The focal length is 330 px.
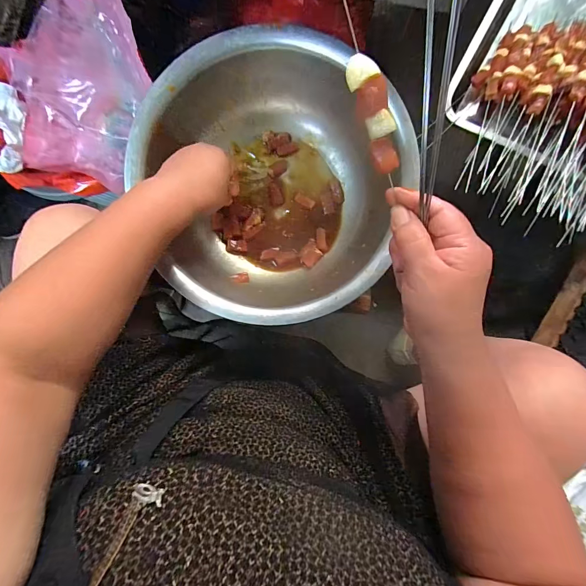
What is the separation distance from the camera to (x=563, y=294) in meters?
0.488

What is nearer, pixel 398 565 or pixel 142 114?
pixel 398 565

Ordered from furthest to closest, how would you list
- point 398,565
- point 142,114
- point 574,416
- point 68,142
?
1. point 68,142
2. point 142,114
3. point 574,416
4. point 398,565

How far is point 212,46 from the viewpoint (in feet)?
1.185

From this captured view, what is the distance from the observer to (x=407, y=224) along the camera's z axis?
0.254m

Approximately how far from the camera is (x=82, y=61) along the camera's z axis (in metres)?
0.531

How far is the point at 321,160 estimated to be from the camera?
0.474 m

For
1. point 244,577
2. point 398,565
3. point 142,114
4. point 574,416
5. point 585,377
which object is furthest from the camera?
point 142,114

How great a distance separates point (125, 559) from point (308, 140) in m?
0.474

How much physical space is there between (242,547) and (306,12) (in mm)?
892

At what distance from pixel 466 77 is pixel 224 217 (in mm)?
376

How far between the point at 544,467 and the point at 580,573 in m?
0.070

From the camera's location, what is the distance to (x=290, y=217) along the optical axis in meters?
0.477

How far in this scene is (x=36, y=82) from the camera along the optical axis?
1.693 feet

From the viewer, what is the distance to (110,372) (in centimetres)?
35.1

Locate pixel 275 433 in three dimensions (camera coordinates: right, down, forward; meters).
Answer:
(-0.017, 0.138, 0.328)

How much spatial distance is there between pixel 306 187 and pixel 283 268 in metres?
0.120

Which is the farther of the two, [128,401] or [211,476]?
[128,401]

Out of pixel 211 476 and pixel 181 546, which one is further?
pixel 211 476

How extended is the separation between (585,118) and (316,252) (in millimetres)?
357

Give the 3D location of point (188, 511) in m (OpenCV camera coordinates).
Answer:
(-0.060, 0.125, 0.191)

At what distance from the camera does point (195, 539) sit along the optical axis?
0.180m

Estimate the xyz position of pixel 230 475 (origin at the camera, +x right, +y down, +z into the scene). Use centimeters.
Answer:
(-4.1, 12.1, 22.2)
